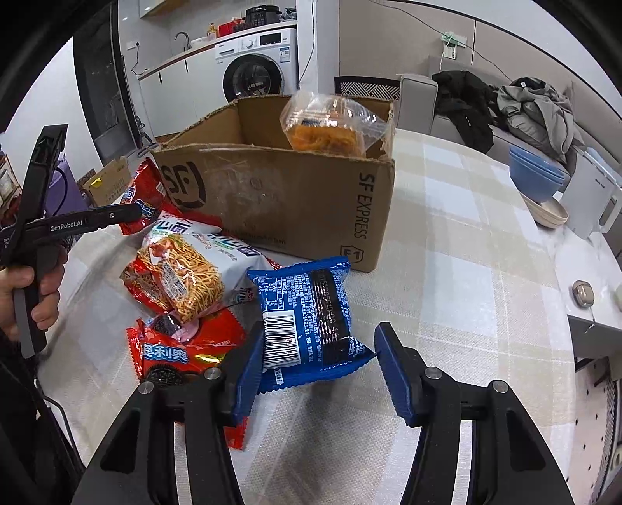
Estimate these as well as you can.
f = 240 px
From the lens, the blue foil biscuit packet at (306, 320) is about 11 centimetres away.
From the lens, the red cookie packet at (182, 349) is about 12 centimetres away.
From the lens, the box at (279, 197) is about 17 centimetres away.
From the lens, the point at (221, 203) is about 19 centimetres away.
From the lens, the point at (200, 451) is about 4 centimetres away.
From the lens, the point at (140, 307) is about 18 centimetres away.
